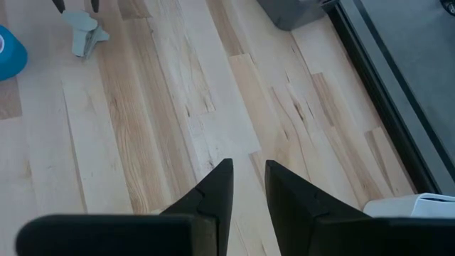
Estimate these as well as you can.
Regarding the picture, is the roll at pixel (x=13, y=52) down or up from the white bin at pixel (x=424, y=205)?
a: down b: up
b
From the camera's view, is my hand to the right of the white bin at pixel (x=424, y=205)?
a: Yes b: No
b
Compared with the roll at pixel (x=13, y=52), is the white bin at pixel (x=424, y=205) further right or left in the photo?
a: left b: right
b
